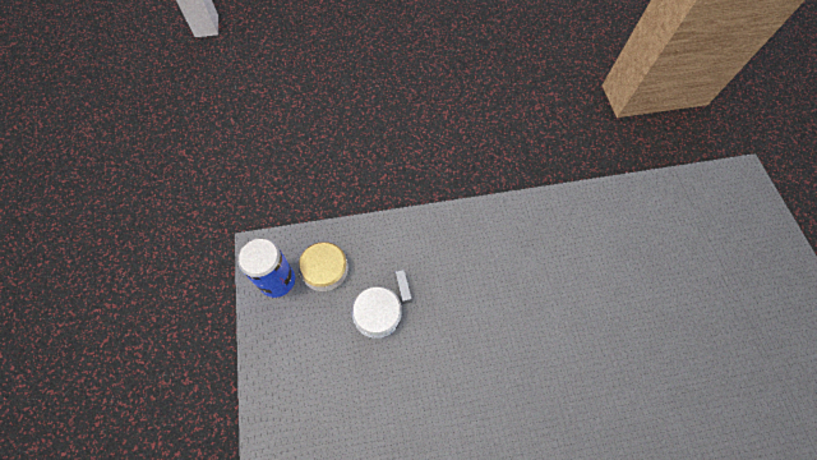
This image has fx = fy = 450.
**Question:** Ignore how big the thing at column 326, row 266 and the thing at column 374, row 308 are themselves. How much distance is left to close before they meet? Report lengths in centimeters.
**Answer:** 4.4 cm.

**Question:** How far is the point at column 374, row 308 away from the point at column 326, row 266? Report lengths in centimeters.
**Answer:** 11.5 cm.

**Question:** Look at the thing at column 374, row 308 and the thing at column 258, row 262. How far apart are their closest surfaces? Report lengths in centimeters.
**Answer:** 11.7 cm.

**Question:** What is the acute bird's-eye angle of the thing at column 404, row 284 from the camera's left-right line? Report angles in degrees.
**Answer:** 76 degrees.

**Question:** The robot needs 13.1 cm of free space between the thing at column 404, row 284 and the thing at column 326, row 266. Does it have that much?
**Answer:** No.

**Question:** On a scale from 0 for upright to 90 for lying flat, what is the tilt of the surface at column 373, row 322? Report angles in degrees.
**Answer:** 90 degrees.

